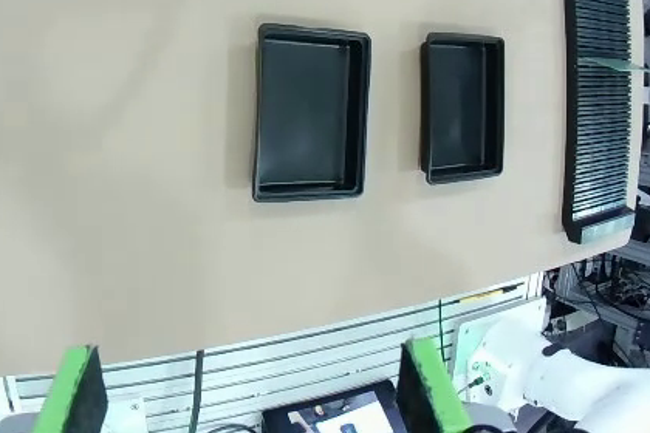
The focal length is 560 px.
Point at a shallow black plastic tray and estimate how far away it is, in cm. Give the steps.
Position in the image: (314, 71)
Opposite edges: (308, 199), (314, 30)
Size in the image = √((314 - 308)² + (199 - 30)²) = 169 px
True size ≈ 18.8 cm
Distance = focal length · true size / size in the image = 560 · 18.8 / 169 = 62.3 cm
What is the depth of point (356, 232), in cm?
68.5
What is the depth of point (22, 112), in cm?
52.0
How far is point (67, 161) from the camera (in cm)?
54.6
